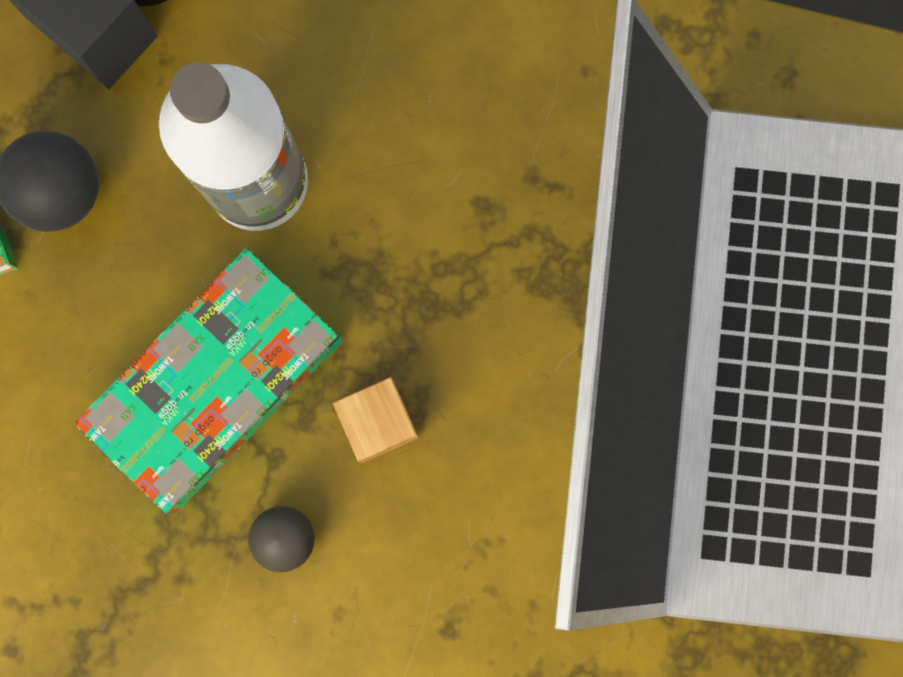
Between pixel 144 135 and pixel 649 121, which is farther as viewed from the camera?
pixel 144 135

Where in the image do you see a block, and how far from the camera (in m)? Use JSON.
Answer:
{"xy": [375, 420], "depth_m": 0.899}

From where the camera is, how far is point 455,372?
37.12 inches

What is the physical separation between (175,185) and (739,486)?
43.0cm

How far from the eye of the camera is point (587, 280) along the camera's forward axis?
3.114 ft

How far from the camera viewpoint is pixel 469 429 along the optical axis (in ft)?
3.079

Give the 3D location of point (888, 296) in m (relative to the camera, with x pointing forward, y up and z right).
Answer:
(0.933, 0.028, 0.291)

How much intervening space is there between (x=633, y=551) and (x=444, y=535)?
0.153 m

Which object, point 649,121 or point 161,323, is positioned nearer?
point 649,121

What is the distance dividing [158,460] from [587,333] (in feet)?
1.042

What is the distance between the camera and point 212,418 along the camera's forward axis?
90.5 cm

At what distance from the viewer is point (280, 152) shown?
0.833 meters

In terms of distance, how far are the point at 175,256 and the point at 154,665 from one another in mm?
273

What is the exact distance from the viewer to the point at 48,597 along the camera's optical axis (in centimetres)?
92.8

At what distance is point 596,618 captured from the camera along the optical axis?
766 millimetres

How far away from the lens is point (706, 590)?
35.95 inches

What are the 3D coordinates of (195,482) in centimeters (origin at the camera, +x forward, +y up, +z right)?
(90.1, -9.3, -16.5)

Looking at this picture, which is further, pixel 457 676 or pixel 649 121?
pixel 457 676
